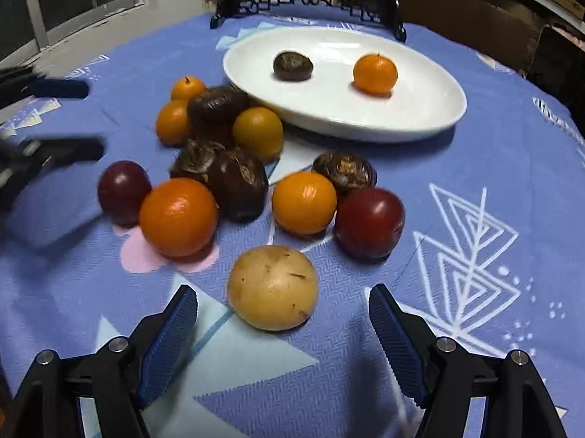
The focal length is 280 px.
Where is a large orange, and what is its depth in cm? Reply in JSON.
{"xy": [178, 216], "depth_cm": 13.1}
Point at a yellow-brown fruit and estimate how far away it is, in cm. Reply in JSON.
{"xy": [273, 287], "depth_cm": 11.3}
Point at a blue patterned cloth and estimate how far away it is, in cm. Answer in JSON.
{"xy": [486, 178], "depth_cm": 19.9}
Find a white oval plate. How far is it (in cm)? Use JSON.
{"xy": [418, 110], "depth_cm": 24.4}
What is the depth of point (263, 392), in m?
0.109
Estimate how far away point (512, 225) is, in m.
0.168
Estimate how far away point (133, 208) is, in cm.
15.3
